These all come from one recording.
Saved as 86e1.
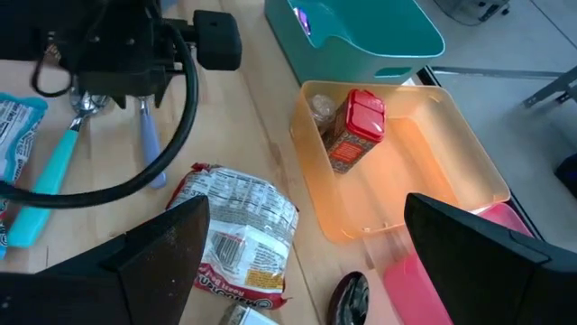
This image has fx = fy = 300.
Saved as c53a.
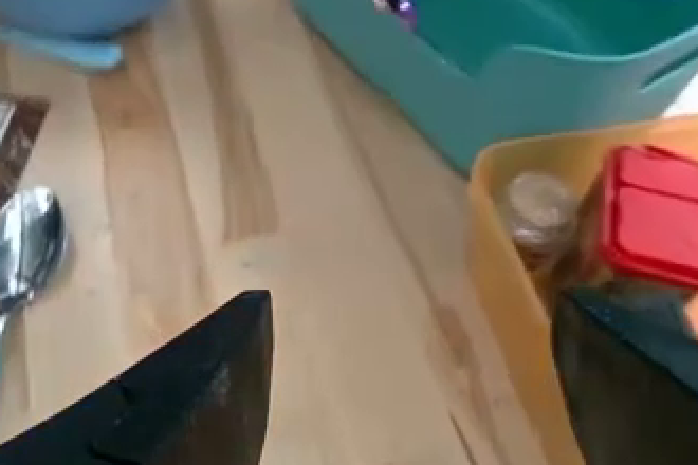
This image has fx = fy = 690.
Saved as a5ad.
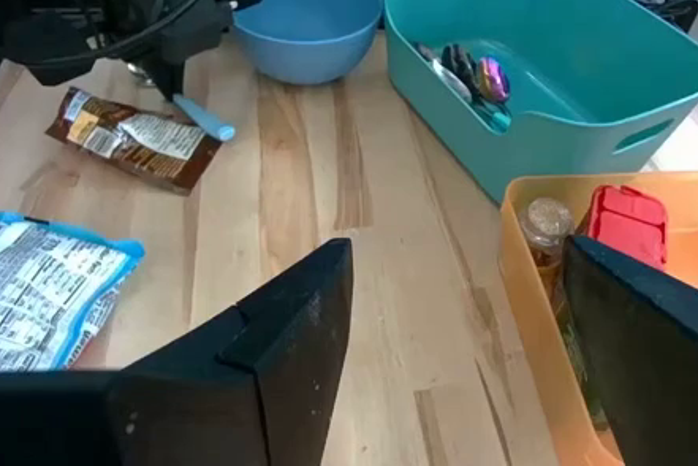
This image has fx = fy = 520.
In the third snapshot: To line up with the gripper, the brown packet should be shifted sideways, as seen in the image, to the right.
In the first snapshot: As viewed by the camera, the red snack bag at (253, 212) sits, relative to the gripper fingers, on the left.
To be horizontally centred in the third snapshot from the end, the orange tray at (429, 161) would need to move left.
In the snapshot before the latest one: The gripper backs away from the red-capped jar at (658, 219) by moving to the left.
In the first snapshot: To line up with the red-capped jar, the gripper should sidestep right.
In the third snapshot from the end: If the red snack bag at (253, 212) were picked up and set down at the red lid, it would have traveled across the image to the right.
